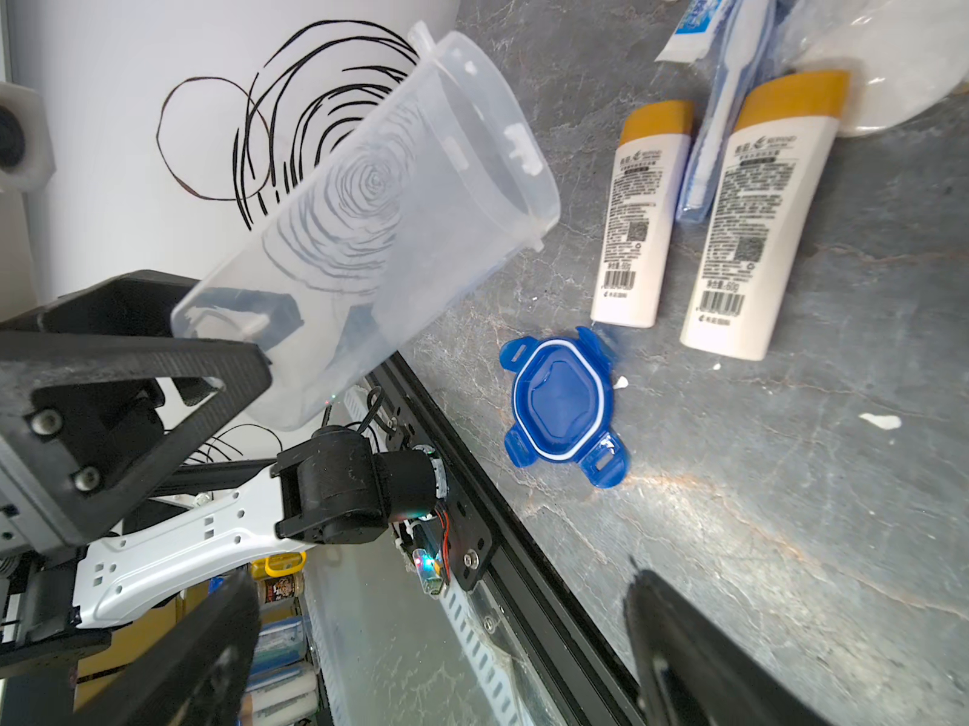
State whether the cream bottles appears left or right of the gripper.
Answer: Right
How far should I advance the hand so its fingertips are level with the cream bottles? Give it in mm.
Answer: 185 mm
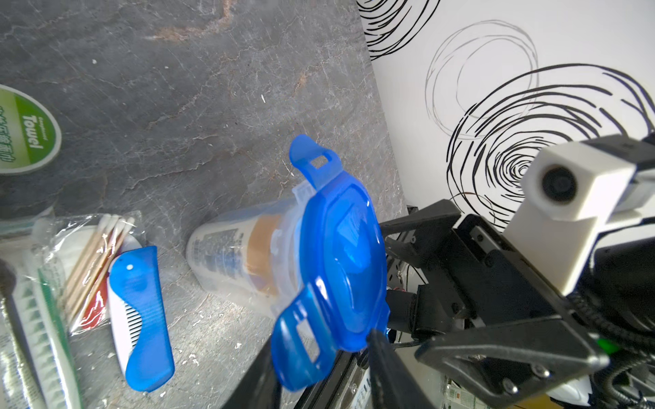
State whether the cotton swab packet at pixel (95, 247) appears left or right of the gripper.
Answer: Left
How far should I advance the hand so its fingertips are level with the cotton swab packet at pixel (95, 247)? Give it in mm.
Answer: 60 mm
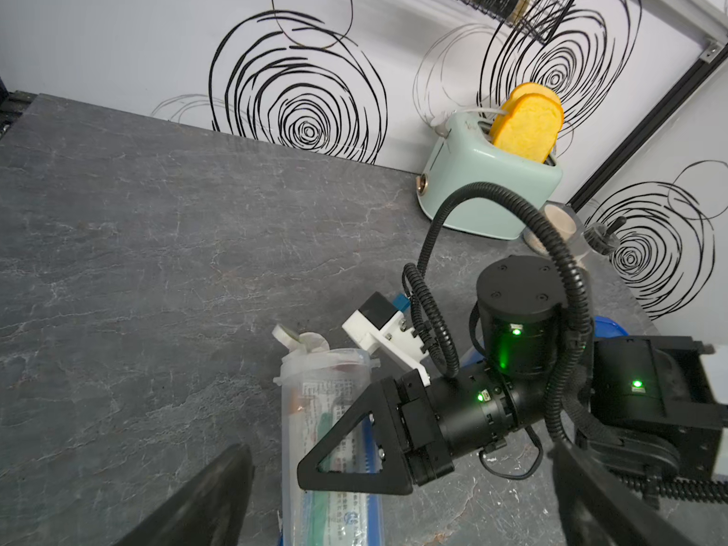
State whether the toiletry kit at pixel (334, 514) appears left or right of the gripper.
Answer: Left
How far should I advance the hand so its fingertips are level with the toiletry kit at pixel (334, 514)? Give it in mm.
Answer: 58 mm
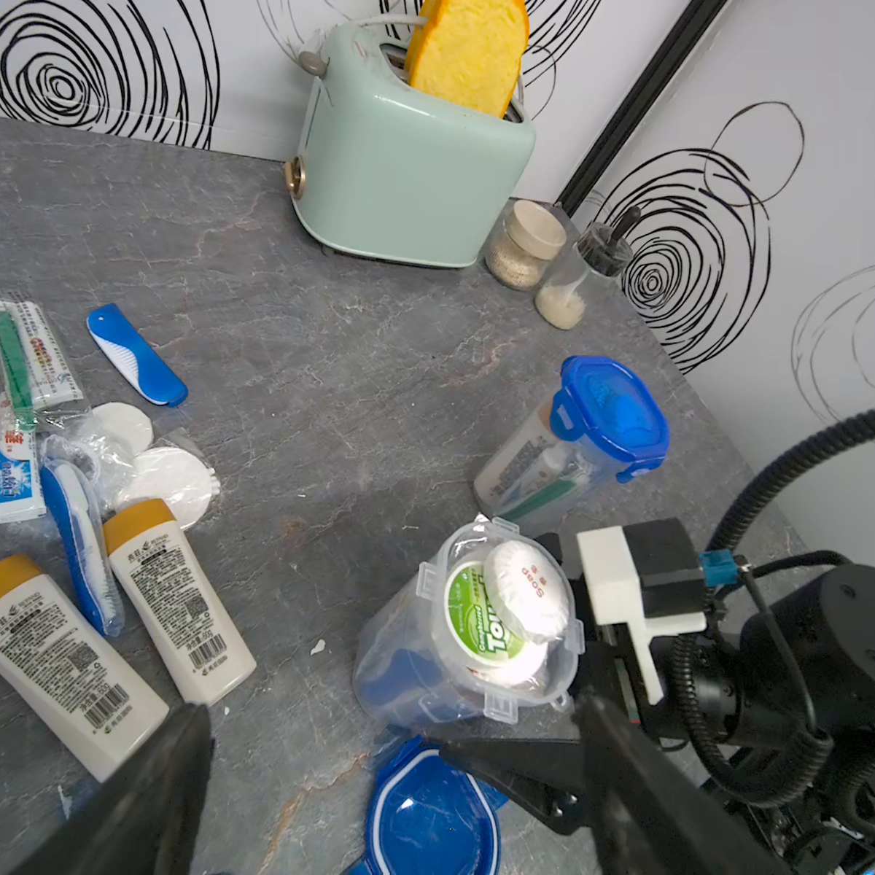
State whether the green tin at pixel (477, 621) appears left or right of the gripper.
Answer: Right
How far should I advance the hand so its fingertips are level with the green sachet? Give it in mm.
Answer: 246 mm
